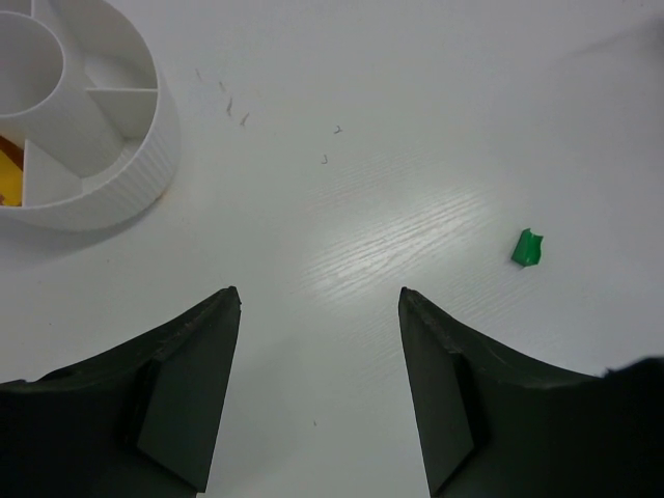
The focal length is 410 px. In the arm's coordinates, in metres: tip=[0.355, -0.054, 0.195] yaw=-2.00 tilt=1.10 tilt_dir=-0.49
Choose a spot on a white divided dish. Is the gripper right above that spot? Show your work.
White divided dish: pixel (88, 106)
Going straight down, the gripper lands at: (298, 322)
Gap right in the picture ~ -0.133 m
Gap up in the picture ~ 0.126 m
Picture right, in the arm's axes = (cos(yaw), sin(yaw)) = (cos(-2.00), sin(-2.00)) = (-0.416, -0.909)
Picture up, in the arm's axes = (-sin(yaw), cos(yaw)) = (0.909, -0.416)
Move = gap right * picture right + gap up * picture up = -0.133 * (-0.416, -0.909) + 0.126 * (0.909, -0.416) = (0.170, 0.068) m
Target = tip + move = (0.355, -0.054) + (0.170, 0.068) = (0.525, 0.014) m
Length of the move = sqrt(0.170**2 + 0.068**2) = 0.183 m
Lined up (within 0.02 m)? 0.183 >= 0.02, so no
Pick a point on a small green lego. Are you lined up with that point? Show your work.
Small green lego: pixel (526, 254)
Going straight down, the gripper lands at: (298, 322)
Gap right in the picture ~ 0.201 m
Gap up in the picture ~ 0.059 m
Picture right, in the arm's axes = (cos(yaw), sin(yaw)) = (cos(-2.00), sin(-2.00)) = (-0.416, -0.909)
Picture up, in the arm's axes = (-sin(yaw), cos(yaw)) = (0.909, -0.416)
Move = gap right * picture right + gap up * picture up = 0.201 * (-0.416, -0.909) + 0.059 * (0.909, -0.416) = (-0.030, -0.207) m
Target = tip + move = (0.355, -0.054) + (-0.030, -0.207) = (0.325, -0.261) m
Length of the move = sqrt((-0.030)**2 + (-0.207)**2) = 0.209 m
Lined up (within 0.02 m)? 0.209 >= 0.02, so no
